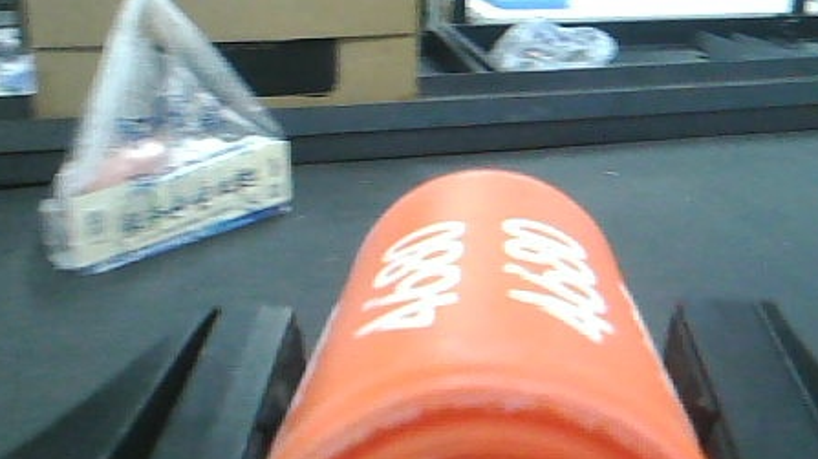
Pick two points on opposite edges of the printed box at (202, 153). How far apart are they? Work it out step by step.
True size ≈ 21.5 cm
Opposite edges: (85, 111), (291, 186)
Apparent size = √((291 - 85)² + (186 - 111)²) = 219 px
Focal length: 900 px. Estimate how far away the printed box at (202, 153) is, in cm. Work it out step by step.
Distance = focal length × true size / apparent size = 900 × 21.5 / 219 = 88.4 cm
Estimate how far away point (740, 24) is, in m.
2.25
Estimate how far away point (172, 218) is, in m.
0.84
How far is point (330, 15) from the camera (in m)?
1.07
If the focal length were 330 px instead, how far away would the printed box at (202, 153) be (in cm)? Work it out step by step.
Distance = focal length × true size / apparent size = 330 × 21.5 / 219 = 32.4 cm
